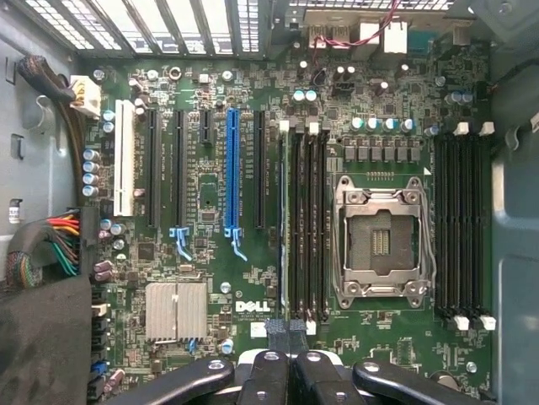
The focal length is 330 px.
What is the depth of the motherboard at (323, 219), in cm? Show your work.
True span ≈ 30.7 cm
Opposite edges: (102, 219), (488, 219)
Span in pixels = 488 - 102 = 386 px
Distance from the camera = focal length · true span / span in pixels = 330 · 30.7 / 386 = 26.2 cm
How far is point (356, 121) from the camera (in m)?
0.26
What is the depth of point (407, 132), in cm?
26.7
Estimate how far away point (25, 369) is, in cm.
16.9
